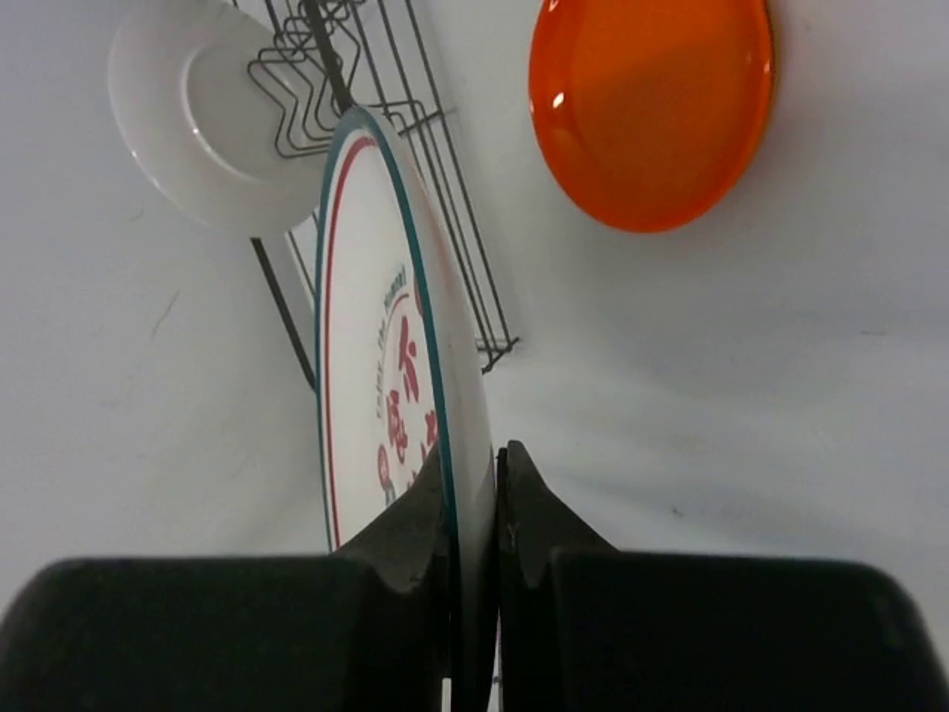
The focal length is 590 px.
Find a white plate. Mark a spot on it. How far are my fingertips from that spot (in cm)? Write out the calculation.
Where the fingertips would meet: pixel (473, 451), depth ≈ 14.9 cm
White plate: pixel (199, 125), depth ≈ 44.2 cm
Forward = object depth - fingertip depth = 44.2 - 14.9 = 29.3 cm
Right of the fingertips ≈ -21.4 cm
Down from the fingertips ≈ -20.3 cm
Total distance = √(forward² + right² + down²) = √(29.3² + (-21.4)² + (-20.3)²) = 41.6 cm
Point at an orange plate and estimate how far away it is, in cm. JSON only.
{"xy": [650, 89], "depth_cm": 31.2}
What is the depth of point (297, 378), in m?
0.92
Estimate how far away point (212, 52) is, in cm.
44.6
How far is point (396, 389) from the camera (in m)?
0.20
